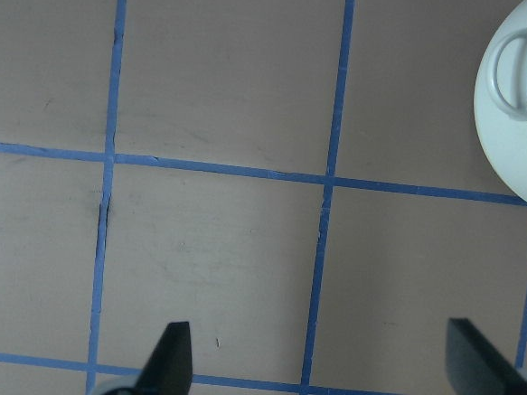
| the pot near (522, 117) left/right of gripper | Right. |
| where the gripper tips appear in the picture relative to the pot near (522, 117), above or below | Below. |
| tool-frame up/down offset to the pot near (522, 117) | Up: 8.9 cm. |
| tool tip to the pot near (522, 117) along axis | 18.2 cm. |
